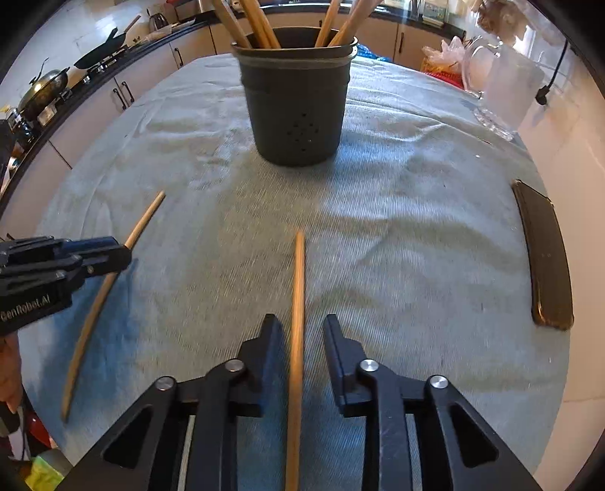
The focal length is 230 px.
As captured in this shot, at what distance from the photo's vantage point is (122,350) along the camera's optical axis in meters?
0.12

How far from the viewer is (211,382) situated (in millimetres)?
68

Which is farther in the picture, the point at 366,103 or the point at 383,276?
the point at 366,103

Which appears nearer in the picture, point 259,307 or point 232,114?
point 259,307

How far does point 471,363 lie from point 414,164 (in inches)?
6.50

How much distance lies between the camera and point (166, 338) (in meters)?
0.12

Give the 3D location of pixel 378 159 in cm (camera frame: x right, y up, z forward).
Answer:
(6.8, 8.6, 17.6)

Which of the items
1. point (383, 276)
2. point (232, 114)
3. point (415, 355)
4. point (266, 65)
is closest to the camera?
point (266, 65)

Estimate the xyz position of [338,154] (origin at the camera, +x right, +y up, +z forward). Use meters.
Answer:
(0.034, 0.090, 0.179)

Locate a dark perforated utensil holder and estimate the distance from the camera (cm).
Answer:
(298, 102), 11.8 cm

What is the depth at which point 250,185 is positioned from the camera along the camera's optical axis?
0.553 ft

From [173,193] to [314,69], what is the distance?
0.477 ft

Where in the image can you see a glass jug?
[498,86]

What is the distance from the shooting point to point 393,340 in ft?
0.40

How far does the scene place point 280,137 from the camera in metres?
0.15

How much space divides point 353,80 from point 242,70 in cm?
22.7

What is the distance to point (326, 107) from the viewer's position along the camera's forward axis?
0.13 metres

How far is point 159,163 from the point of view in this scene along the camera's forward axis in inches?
7.48

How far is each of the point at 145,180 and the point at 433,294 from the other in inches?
10.31
